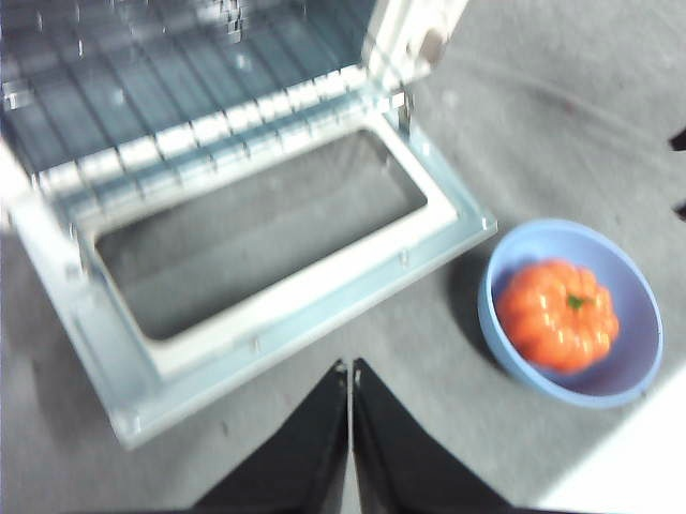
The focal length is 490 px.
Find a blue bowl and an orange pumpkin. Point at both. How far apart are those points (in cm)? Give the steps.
Blue bowl: pixel (625, 374), depth ≈ 34.5 cm
Orange pumpkin: pixel (555, 315), depth ≈ 33.6 cm
Difference in the image plane ≈ 6.8 cm
Depth difference = 34.5 - 33.6 = 0.9 cm
Total distance = √(difference in the image plane² + depth difference²) = √(6.8² + 0.9²) = 6.9 cm
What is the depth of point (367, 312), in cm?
37.0
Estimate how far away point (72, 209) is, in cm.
32.7
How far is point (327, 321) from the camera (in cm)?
31.5
